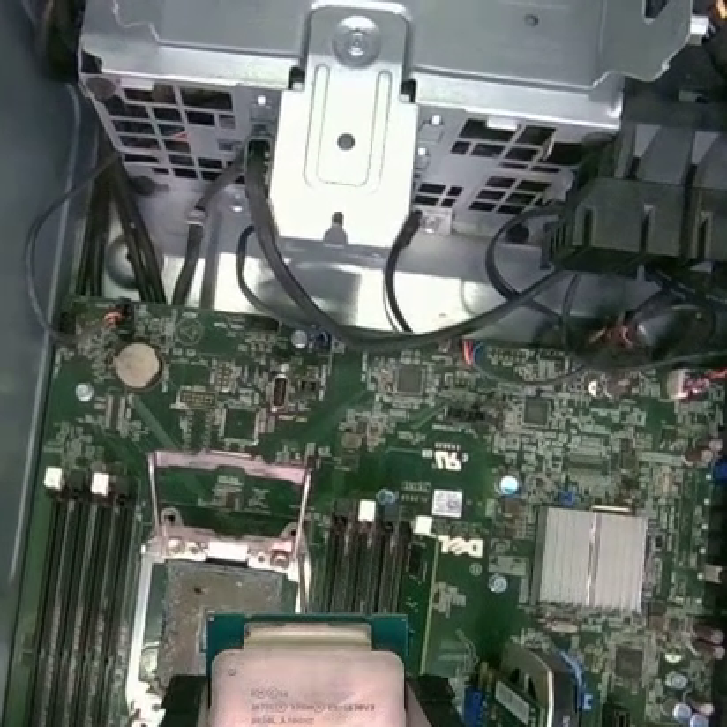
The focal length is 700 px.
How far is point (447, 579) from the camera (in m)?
0.310
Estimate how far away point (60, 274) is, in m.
0.323
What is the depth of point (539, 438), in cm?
31.4
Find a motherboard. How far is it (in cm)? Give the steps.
Location: (239, 463)
Opposite edges: (28, 530), (708, 592)
Apparent size = √((708 − 28)² + (592 − 530)²) = 683 px
Actual size ≈ 30.4 cm
Distance = focal length × actual size / apparent size = 700 × 30.4 / 683 = 31.2 cm
